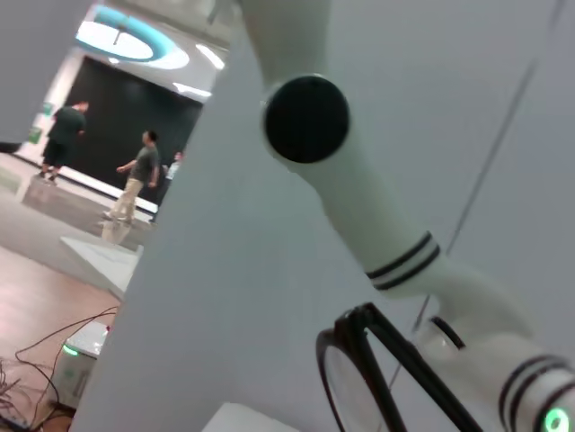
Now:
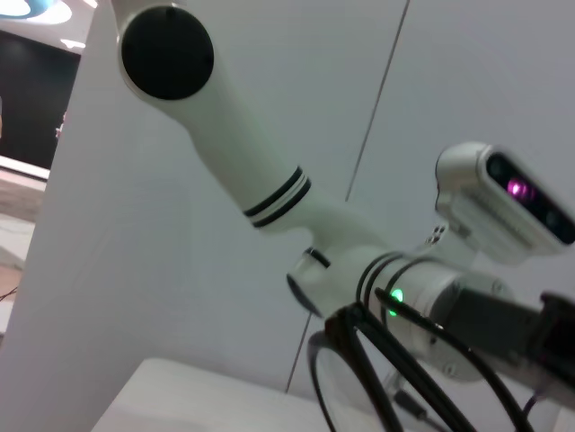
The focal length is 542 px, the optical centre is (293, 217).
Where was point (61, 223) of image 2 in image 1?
[164, 261]
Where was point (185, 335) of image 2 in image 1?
[265, 386]
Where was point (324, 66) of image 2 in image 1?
[433, 135]
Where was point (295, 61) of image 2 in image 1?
[404, 128]
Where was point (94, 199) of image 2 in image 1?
[197, 242]
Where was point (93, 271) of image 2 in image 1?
[187, 310]
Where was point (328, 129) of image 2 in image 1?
[431, 197]
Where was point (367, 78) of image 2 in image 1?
[476, 151]
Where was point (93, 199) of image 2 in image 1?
[196, 242]
